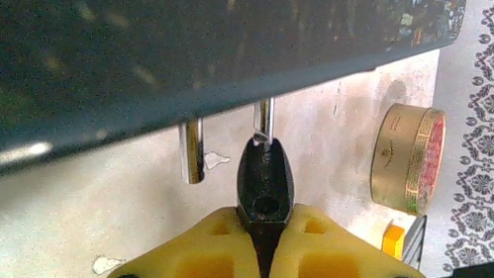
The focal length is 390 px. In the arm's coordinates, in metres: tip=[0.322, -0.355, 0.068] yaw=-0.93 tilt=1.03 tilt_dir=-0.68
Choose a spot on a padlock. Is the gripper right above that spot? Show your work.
Padlock: at (266, 185)
Where the gripper would land: (127, 181)
Gap right in the image: about -0.003 m
Gap up in the image: about 0.015 m
Image right, in the arm's axes = (cos(yaw), sin(yaw)) = (cos(-0.93), sin(-0.93)) = (0.598, -0.802)
Image up, in the arm's axes = (-sin(yaw), cos(yaw)) = (0.802, 0.598)
Move = gap right * image right + gap up * image up = -0.003 * (0.598, -0.802) + 0.015 * (0.802, 0.598) = (0.010, 0.011) m
Goal = tip + move = (0.322, -0.355) + (0.010, 0.011) = (0.332, -0.344) m
Length of the move = sqrt(0.010^2 + 0.011^2) = 0.015 m
Lined up (within 0.02 m)? 0.015 < 0.02, so yes
